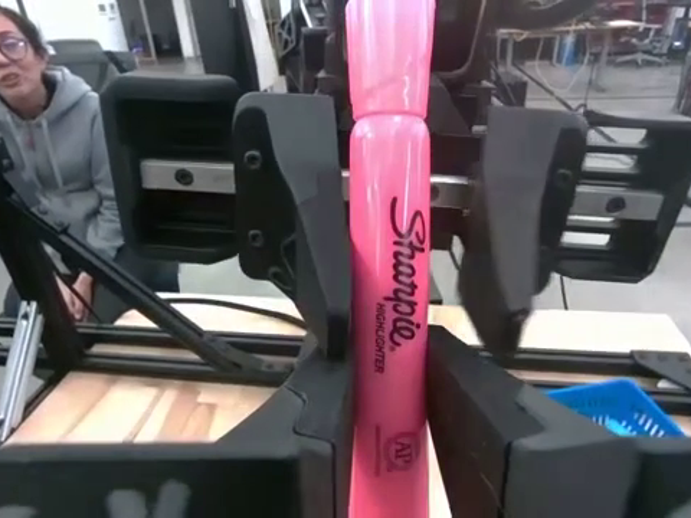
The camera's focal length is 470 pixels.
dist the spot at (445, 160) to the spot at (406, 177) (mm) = 70
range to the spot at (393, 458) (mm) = 92
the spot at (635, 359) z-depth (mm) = 522
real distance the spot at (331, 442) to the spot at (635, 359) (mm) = 574
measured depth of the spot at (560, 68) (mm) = 4377
